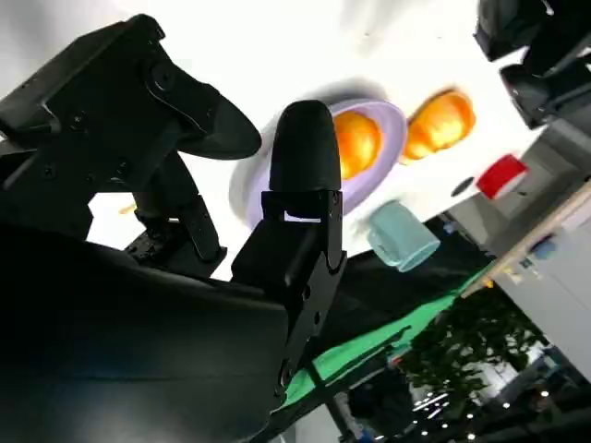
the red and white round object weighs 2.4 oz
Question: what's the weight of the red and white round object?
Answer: 2.4 oz

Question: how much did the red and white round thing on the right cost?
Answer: can't tell its price from the photo.

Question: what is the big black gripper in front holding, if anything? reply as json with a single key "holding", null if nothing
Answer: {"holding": null}

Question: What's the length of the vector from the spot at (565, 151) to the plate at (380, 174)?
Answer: 1.95 m.

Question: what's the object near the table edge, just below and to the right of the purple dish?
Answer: it's a light teal cup.

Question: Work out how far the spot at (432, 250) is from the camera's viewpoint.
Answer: 0.57 m.

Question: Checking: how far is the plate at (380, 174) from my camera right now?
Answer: 0.43 m.

